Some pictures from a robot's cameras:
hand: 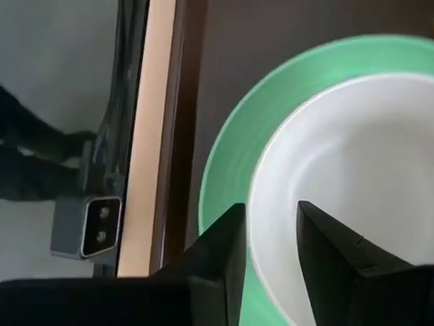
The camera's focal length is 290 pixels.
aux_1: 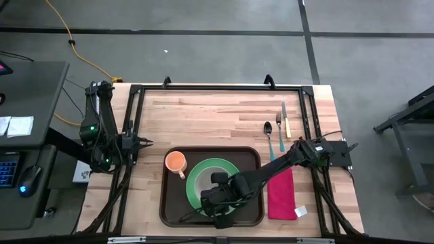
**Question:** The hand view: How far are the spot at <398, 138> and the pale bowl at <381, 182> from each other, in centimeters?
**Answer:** 3.6cm

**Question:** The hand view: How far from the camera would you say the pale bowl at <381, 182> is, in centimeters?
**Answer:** 21.6cm

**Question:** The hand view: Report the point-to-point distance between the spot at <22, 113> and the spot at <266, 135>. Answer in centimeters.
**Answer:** 22.4cm

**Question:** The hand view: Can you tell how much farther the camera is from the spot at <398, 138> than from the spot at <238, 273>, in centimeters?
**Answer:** 13.5cm

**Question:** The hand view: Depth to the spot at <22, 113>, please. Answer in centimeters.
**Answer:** 28.1cm

